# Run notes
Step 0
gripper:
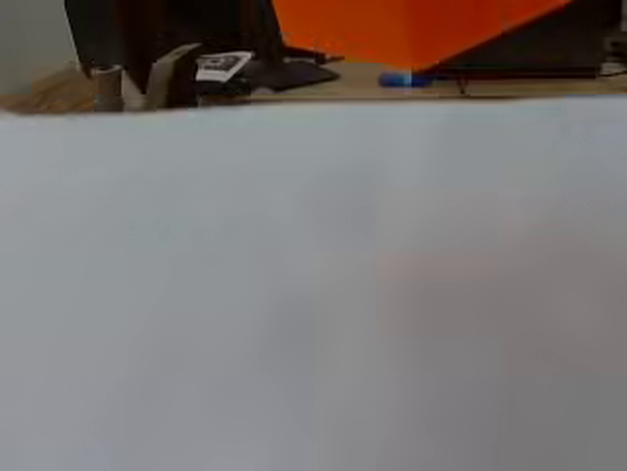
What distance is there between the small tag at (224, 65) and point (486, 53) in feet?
3.1
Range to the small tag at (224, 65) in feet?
6.2
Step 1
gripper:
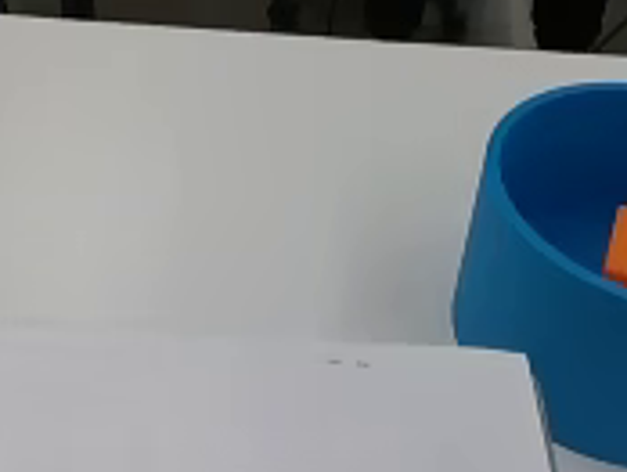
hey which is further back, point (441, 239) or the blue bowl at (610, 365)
point (441, 239)
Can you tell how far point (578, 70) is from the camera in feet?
2.5
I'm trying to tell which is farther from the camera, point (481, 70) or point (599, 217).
point (481, 70)
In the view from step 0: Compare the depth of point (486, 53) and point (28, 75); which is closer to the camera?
point (486, 53)
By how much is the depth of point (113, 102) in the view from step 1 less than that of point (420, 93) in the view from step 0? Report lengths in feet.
1.7
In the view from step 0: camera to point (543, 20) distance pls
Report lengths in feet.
3.8
